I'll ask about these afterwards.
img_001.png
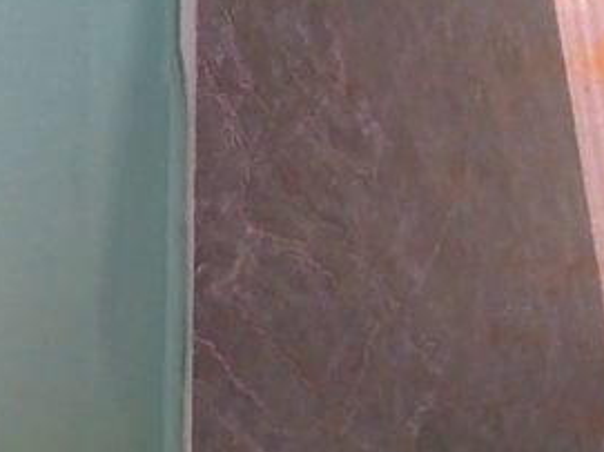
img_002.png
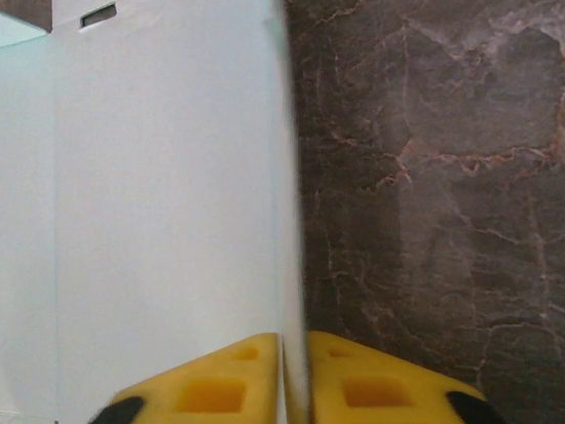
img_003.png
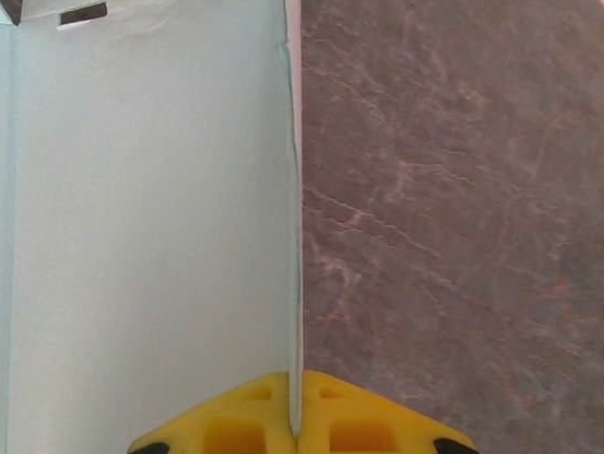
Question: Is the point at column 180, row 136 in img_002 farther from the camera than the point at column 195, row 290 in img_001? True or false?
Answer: false

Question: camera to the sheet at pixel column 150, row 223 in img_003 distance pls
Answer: 12.9 cm

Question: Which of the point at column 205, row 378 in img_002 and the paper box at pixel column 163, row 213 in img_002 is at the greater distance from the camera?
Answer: the paper box at pixel column 163, row 213 in img_002

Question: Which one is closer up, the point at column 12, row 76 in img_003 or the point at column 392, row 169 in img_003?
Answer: the point at column 12, row 76 in img_003

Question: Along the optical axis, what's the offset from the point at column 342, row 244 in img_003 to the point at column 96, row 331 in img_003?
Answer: -8.8 cm

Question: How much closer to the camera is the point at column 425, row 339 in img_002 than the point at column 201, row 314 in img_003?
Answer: 3.6 cm

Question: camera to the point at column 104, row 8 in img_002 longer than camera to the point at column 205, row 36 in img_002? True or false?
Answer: true

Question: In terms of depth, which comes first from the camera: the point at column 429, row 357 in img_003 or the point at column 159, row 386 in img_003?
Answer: the point at column 159, row 386 in img_003

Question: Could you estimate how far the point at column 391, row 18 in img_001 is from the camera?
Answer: 33.6 cm

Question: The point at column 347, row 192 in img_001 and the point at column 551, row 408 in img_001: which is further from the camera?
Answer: the point at column 551, row 408 in img_001

